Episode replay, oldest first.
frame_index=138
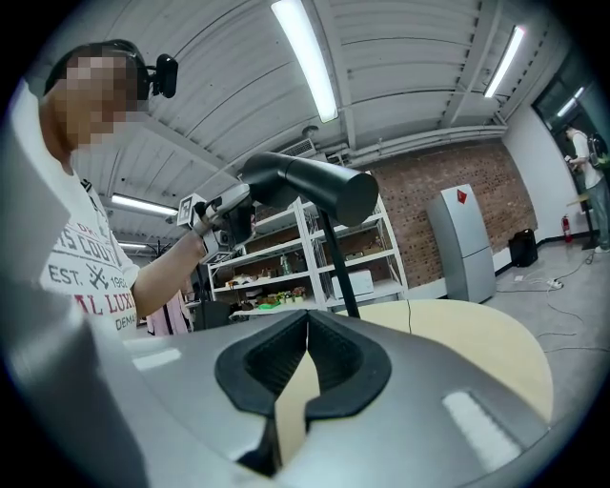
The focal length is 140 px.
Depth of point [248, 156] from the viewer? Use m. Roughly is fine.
1.9 metres
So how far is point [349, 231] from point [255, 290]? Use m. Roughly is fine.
1.9 metres
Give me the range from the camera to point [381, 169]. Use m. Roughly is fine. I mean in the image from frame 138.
2.2 metres
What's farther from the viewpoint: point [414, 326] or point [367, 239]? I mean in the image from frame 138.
point [367, 239]
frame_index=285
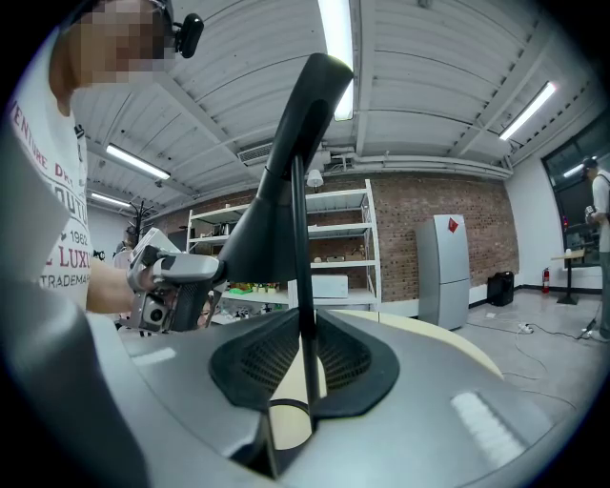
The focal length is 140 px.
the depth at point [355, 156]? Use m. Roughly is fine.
1.9 metres
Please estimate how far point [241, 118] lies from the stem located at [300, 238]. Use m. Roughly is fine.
2.3 metres
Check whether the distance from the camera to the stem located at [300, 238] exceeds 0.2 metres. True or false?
false
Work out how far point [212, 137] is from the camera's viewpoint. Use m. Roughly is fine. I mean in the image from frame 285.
1.5 metres
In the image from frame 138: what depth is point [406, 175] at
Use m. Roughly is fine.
2.0 metres
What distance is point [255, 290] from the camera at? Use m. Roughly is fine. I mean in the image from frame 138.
2.5 metres
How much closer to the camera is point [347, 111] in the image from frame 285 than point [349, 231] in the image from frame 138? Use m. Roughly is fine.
0.9 metres
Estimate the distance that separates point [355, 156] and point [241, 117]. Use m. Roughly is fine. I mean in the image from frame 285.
1.7 metres
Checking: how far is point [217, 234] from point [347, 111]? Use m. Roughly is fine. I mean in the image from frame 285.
2.4 metres
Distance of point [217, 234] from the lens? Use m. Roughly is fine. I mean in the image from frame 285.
2.1 metres
